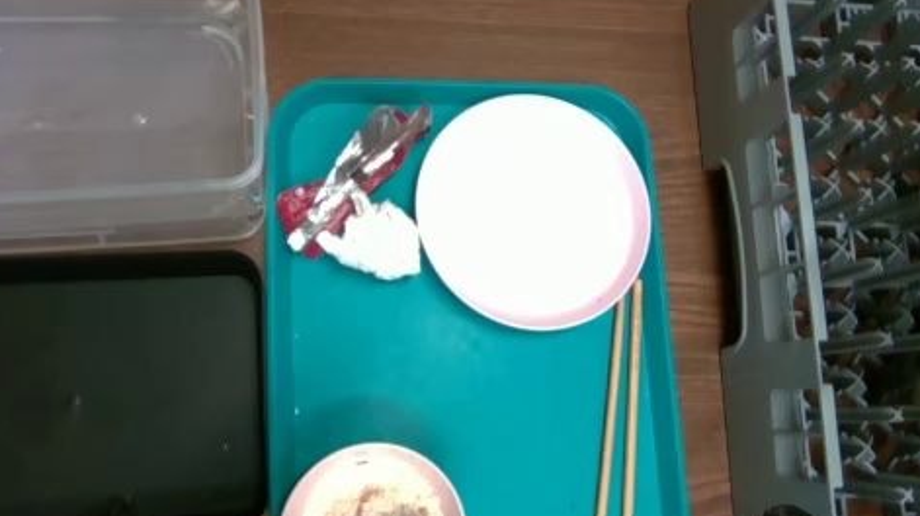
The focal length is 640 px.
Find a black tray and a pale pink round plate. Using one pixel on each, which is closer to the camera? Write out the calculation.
Black tray: pixel (45, 382), depth ≈ 43.1 cm
Pale pink round plate: pixel (532, 184), depth ≈ 50.5 cm
Depths: 43.1 < 50.5
Closer: black tray
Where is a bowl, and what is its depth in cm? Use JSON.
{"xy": [362, 462], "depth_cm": 42.4}
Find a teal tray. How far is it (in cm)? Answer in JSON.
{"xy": [397, 370], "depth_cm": 47.1}
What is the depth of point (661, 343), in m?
0.497
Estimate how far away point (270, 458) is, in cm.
43.4
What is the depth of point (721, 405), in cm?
51.2
